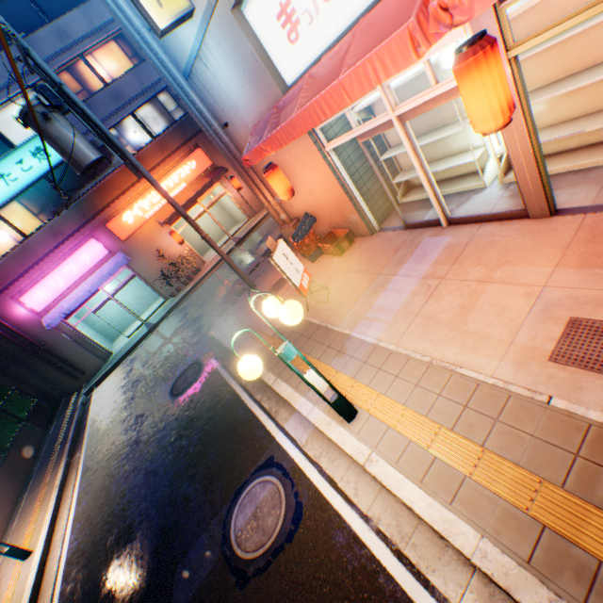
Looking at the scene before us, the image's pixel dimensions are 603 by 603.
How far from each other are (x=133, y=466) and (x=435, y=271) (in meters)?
8.50

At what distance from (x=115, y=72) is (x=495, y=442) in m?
22.2

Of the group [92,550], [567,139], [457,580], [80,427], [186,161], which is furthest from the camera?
[186,161]

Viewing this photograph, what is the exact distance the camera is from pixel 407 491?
10.8 ft

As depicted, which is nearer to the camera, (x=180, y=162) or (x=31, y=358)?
(x=31, y=358)

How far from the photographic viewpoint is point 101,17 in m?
15.0

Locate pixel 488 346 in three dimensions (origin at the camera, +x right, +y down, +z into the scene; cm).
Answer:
(241, 58, 388)

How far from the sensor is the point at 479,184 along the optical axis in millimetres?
6426

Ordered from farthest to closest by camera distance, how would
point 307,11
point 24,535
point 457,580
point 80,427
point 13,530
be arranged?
point 80,427
point 13,530
point 24,535
point 307,11
point 457,580

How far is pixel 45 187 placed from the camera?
15.2 metres

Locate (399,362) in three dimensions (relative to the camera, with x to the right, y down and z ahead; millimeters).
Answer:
(1479, 922, 4574)

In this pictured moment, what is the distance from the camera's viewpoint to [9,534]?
28.9 feet

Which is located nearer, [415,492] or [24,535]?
[415,492]

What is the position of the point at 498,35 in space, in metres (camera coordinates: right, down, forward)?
(2.31, -3.11, 3.53)

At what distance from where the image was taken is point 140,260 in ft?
57.3

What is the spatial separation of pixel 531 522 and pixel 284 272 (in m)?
5.20

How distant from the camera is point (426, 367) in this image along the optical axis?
166 inches

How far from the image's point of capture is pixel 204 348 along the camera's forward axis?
10234mm

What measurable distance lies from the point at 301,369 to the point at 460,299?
10.1ft

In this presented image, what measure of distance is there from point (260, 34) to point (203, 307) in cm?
1030

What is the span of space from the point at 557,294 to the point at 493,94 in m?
2.50

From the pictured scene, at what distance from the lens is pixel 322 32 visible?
4969mm
